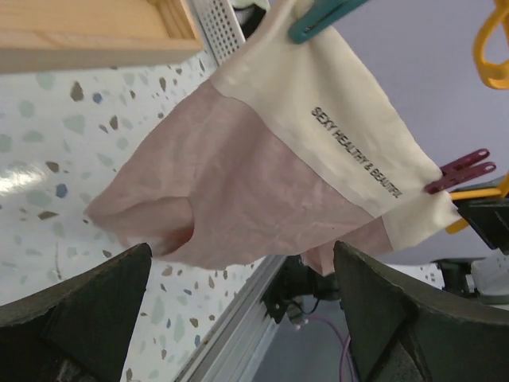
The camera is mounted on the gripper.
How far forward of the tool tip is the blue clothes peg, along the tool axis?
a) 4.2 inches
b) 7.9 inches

a

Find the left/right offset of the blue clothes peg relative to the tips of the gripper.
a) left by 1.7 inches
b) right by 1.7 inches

b

